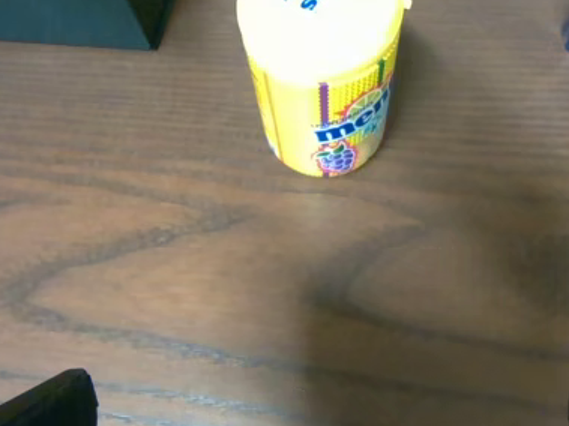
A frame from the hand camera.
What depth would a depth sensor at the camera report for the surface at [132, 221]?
0.232 m
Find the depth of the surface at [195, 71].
0.264 m
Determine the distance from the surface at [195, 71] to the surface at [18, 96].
0.094 m
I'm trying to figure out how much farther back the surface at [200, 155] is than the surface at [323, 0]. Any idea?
0.091 m
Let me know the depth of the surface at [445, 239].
0.212 m
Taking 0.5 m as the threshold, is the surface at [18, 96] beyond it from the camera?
no
